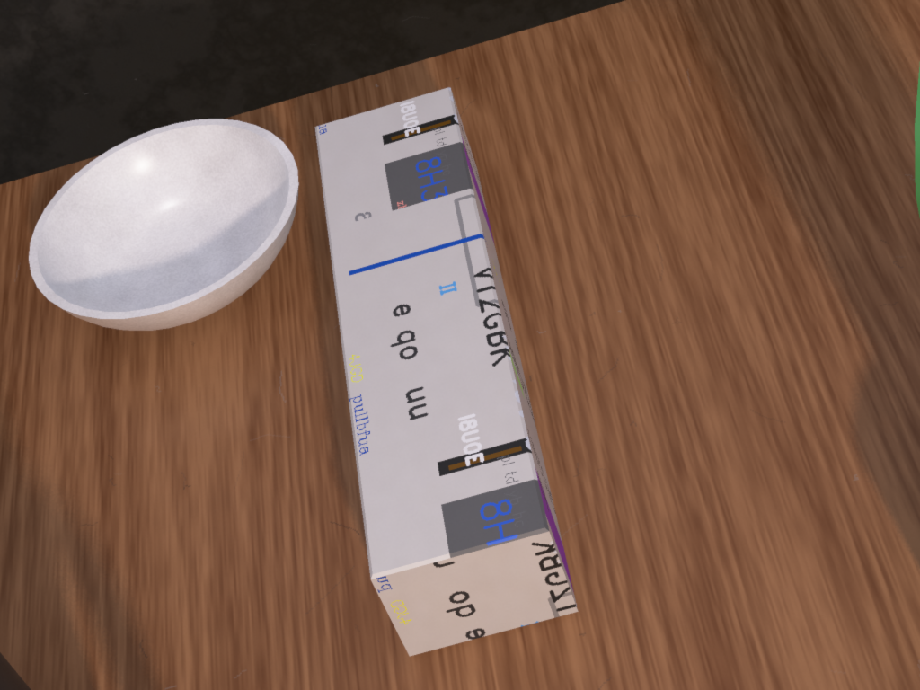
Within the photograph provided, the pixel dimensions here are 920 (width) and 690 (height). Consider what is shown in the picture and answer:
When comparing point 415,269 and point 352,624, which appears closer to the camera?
point 352,624

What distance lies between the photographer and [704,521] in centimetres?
43.9

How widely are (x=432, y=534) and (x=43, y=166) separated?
60.0cm

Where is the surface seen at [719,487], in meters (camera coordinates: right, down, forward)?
(0.068, 0.038, 0.446)

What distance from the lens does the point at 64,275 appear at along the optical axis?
548mm

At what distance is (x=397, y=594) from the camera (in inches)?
16.30

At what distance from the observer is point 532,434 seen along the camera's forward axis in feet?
1.466

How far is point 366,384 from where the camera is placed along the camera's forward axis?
452mm

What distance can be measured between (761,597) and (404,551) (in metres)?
0.090

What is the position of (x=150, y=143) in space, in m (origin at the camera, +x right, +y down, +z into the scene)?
(-0.105, -0.068, 0.572)

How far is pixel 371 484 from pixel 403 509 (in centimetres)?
1.3

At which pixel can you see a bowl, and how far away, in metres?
[167,225], 0.572 metres

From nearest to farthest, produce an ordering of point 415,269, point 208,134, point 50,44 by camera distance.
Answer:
1. point 415,269
2. point 208,134
3. point 50,44

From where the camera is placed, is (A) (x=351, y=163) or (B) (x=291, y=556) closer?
(B) (x=291, y=556)

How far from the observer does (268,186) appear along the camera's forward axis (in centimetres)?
55.8

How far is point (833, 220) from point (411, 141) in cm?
12.9

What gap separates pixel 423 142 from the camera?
1.690 ft

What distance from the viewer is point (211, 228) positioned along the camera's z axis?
0.565 metres
